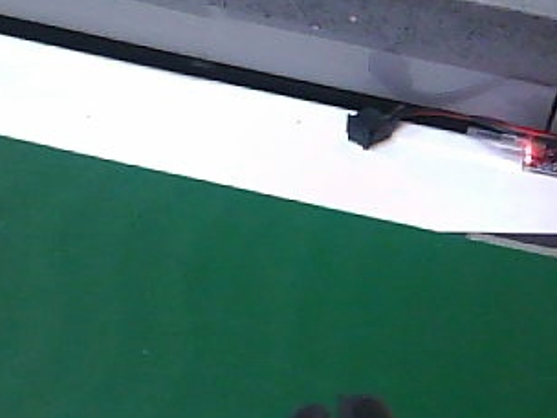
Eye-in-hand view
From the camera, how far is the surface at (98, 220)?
15 in.
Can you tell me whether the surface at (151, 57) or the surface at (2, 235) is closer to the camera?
The surface at (2, 235).
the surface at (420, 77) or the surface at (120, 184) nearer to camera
The surface at (120, 184).
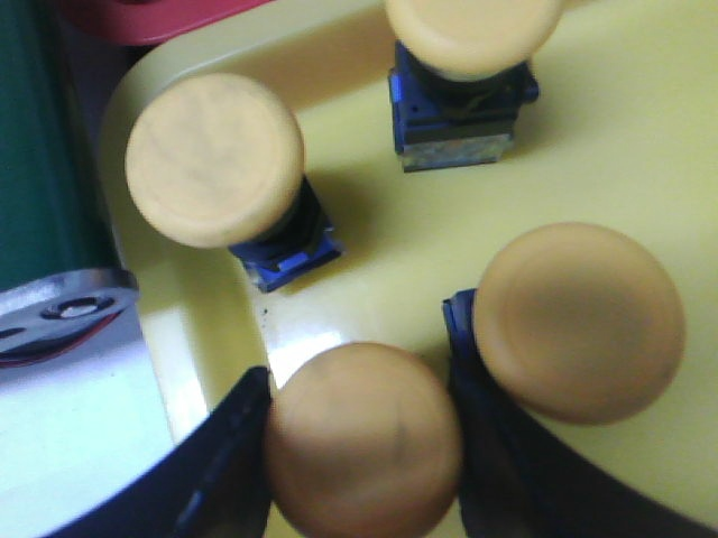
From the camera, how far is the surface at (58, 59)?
6 in.
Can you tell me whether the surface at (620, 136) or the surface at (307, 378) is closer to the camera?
The surface at (307, 378).
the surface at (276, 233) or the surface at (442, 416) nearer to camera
The surface at (442, 416).
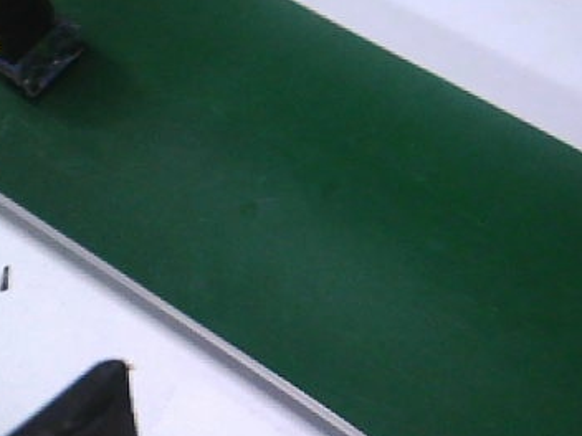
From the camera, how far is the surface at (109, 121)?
14 in.
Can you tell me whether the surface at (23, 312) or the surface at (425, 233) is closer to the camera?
The surface at (425, 233).
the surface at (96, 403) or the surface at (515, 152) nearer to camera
The surface at (96, 403).
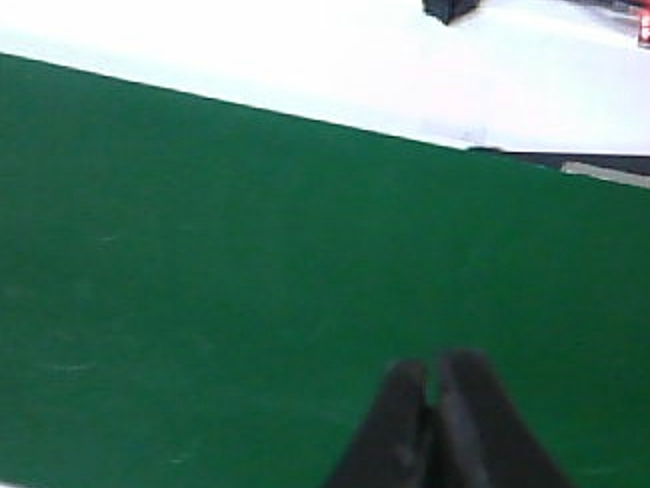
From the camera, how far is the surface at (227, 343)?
12 in.
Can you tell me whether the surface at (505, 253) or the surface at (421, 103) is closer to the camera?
The surface at (505, 253).
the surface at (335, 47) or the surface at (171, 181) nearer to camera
The surface at (171, 181).
